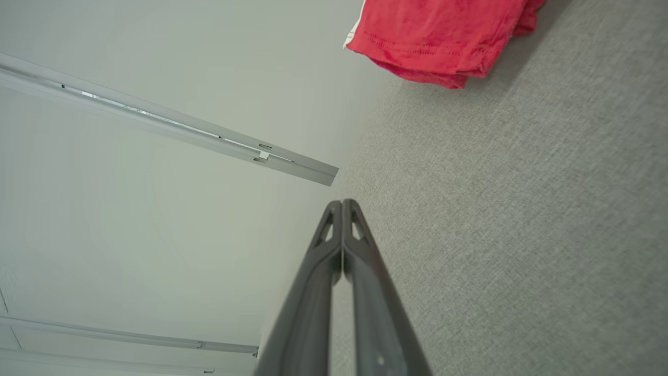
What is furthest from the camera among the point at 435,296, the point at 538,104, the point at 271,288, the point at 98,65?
the point at 271,288

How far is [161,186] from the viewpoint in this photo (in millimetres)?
771

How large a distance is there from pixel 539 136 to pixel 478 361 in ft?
0.429

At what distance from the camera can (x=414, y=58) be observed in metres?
0.200

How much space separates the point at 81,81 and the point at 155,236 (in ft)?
1.656

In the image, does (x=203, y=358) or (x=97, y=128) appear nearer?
(x=97, y=128)

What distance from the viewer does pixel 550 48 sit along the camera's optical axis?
0.499 ft

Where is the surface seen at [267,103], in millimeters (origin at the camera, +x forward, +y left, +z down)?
(678, 175, -222)

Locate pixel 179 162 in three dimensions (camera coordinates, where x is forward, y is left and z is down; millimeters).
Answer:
(738, 445, -74)

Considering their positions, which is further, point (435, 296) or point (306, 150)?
point (306, 150)

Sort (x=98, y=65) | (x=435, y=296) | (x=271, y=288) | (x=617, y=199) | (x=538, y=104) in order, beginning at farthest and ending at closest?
(x=271, y=288), (x=98, y=65), (x=435, y=296), (x=538, y=104), (x=617, y=199)

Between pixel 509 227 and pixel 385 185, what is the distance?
138 millimetres

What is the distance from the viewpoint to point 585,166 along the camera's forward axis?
12.1cm

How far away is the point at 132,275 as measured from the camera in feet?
3.143

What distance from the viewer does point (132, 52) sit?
0.585 m

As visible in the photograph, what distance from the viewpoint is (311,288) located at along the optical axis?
0.222 feet

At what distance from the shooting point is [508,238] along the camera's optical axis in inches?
5.69

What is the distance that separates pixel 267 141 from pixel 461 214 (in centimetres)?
63.9

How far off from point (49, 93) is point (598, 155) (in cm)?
99.3

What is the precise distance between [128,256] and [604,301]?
1.185 metres

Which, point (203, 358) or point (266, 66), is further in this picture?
point (203, 358)

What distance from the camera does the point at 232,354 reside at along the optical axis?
1.253 m

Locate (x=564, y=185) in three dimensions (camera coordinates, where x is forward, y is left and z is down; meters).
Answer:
(0.127, -0.115, -0.001)
